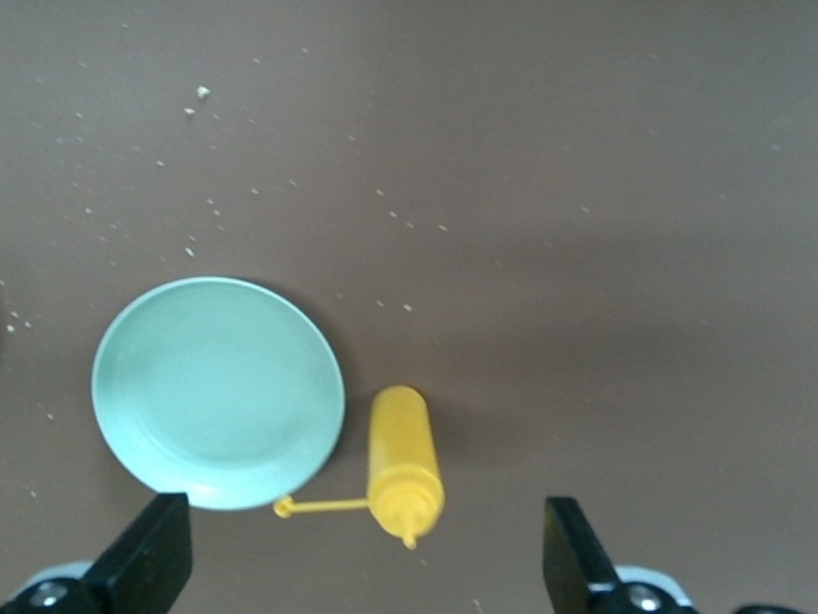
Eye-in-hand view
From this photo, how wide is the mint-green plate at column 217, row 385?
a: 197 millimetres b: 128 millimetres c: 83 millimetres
a
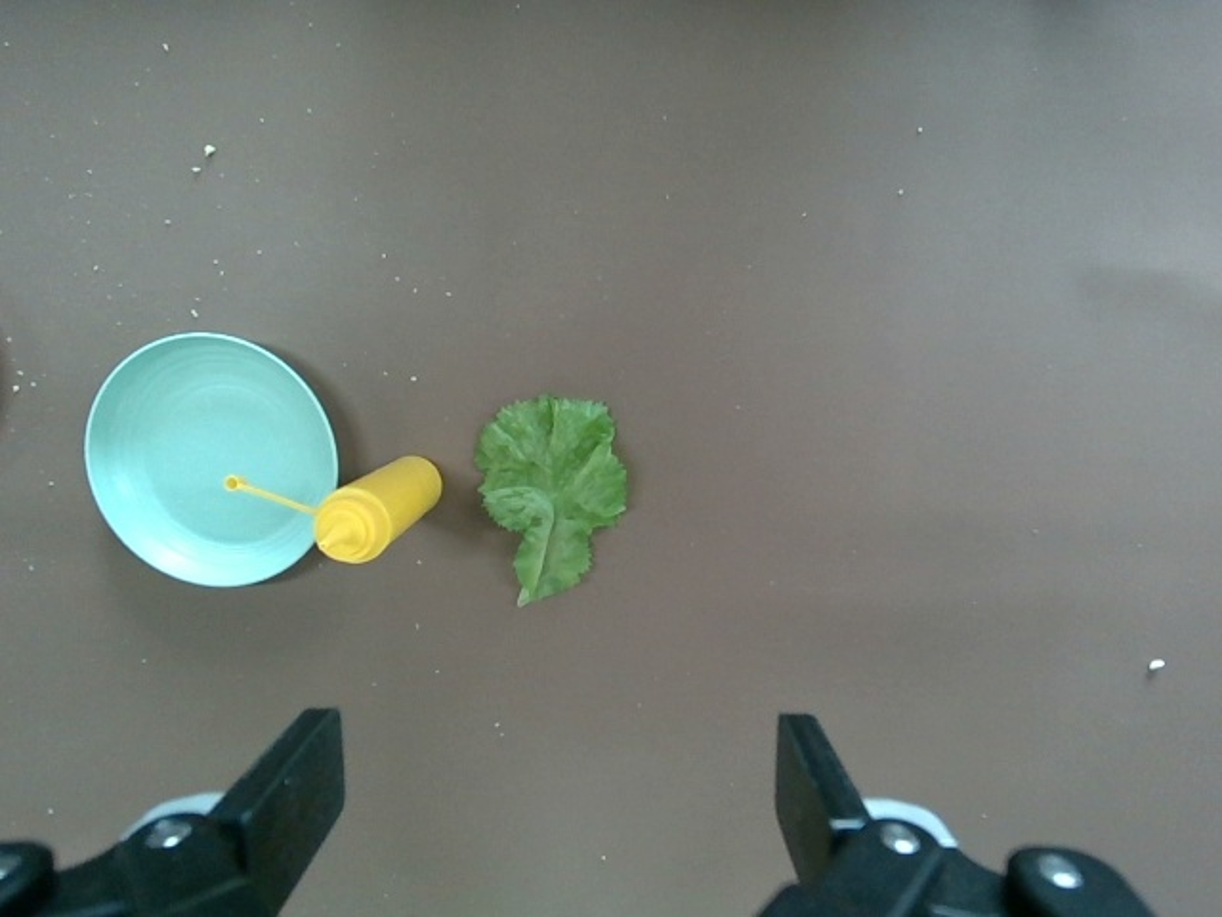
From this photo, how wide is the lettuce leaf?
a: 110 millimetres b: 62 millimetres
a
